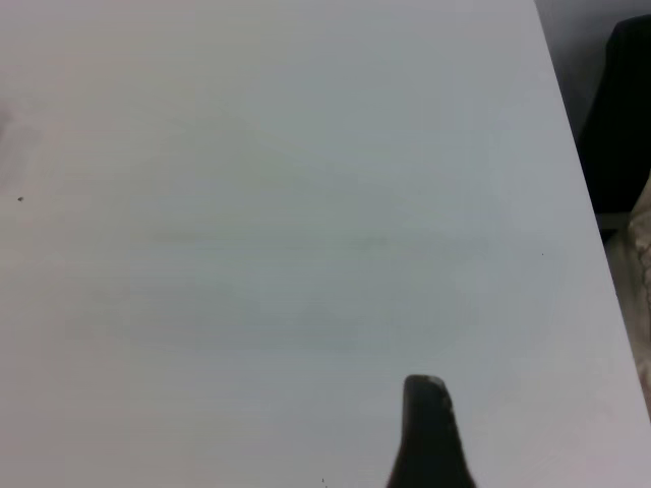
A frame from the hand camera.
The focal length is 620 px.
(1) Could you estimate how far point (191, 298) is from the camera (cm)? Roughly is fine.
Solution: The depth is 50cm.
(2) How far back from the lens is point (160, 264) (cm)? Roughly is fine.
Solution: Point (160, 264) sits about 52cm away.
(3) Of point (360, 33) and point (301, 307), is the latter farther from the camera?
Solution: No
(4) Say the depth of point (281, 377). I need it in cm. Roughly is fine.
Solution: Close to 47cm.
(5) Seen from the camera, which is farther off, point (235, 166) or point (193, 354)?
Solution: Point (235, 166) sits farther back.
